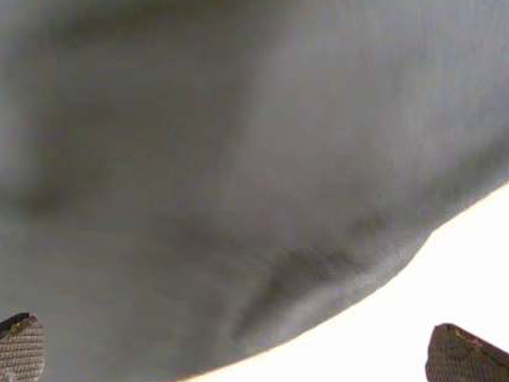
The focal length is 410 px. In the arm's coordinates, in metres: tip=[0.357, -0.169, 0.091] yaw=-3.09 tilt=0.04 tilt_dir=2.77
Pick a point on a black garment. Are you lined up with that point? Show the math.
Black garment: pixel (163, 151)
Spot straight below the gripper: (228, 169)
Error right in the image ≈ -0.029 m
Error up in the image ≈ 0.008 m
Image right, in the arm's axes = (cos(yaw), sin(yaw)) = (cos(-3.09), sin(-3.09)) = (-0.999, -0.052)
Image up, in the arm's axes = (-sin(yaw), cos(yaw)) = (0.052, -0.999)
Move = error right * image right + error up * image up = -0.029 * (-0.999, -0.052) + 0.008 * (0.052, -0.999) = (0.029, -0.006) m
New position = tip + move = (0.357, -0.169) + (0.029, -0.006) = (0.386, -0.175) m
Distance to move = sqrt(0.029^2 + (-0.006)^2) = 0.030 m
Lined up (within 0.02 m)? 0.030 >= 0.02, so no
